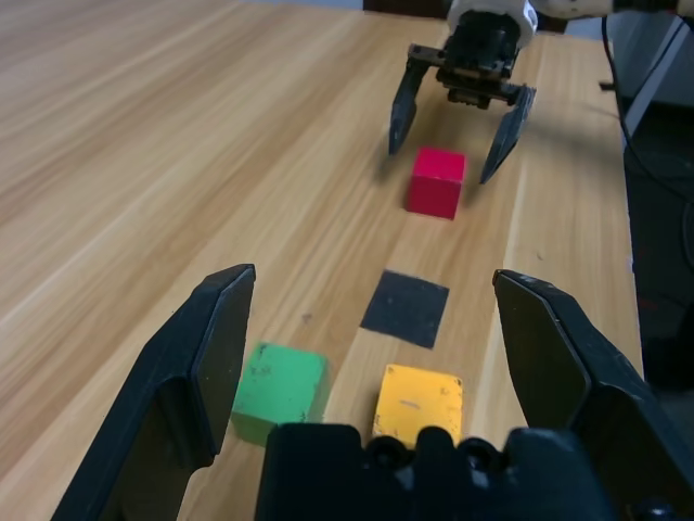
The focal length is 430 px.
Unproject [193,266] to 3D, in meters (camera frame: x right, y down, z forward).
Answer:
(-0.115, 0.003, 0.318)

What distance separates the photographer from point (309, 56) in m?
0.588

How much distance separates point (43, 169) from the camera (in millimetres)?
409

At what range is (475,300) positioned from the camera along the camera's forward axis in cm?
29.3

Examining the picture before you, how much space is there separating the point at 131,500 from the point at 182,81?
578 mm

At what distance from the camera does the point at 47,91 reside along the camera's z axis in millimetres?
531

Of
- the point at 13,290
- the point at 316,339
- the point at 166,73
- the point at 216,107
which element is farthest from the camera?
the point at 166,73

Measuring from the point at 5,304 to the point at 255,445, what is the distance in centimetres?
21.1

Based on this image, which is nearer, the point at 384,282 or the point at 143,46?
the point at 384,282

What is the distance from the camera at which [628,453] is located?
0.072 m

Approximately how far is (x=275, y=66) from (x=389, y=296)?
416 mm

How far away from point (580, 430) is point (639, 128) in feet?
7.562

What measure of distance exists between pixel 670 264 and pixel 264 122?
1421mm

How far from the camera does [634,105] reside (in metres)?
1.796

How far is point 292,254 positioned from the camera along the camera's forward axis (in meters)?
0.325

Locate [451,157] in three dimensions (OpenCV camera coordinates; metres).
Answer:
(0.084, -0.085, 0.347)

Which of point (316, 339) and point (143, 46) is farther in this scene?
point (143, 46)

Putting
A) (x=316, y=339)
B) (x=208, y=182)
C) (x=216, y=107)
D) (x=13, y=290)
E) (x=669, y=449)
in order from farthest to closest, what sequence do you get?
(x=216, y=107)
(x=208, y=182)
(x=13, y=290)
(x=316, y=339)
(x=669, y=449)

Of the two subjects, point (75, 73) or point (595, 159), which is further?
point (75, 73)

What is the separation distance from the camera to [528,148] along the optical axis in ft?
1.386

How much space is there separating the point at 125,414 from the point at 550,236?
0.333 meters

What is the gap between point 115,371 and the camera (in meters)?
0.258

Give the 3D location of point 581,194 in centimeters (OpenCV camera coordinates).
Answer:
(20.4, -5.9, 37.1)
